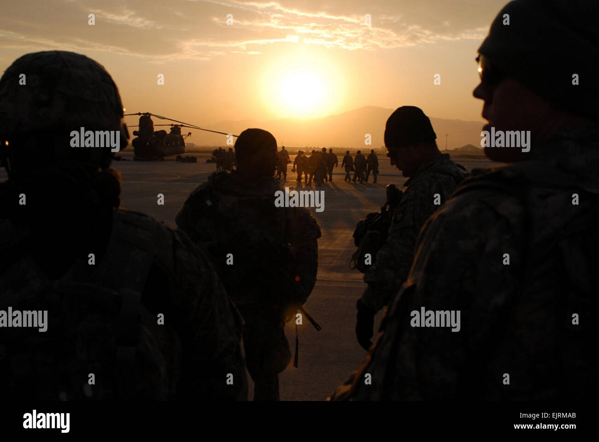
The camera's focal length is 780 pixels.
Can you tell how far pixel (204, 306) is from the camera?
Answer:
approx. 2.57 m
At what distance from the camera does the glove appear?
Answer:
approx. 3.63 m
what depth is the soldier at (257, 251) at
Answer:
approx. 4.05 m
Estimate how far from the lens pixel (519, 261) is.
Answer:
approx. 2.21 m
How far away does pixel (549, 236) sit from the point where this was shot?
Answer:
approx. 2.21 m
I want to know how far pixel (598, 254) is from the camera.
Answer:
approx. 2.19 m
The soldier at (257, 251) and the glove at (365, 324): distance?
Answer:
approx. 0.74 m
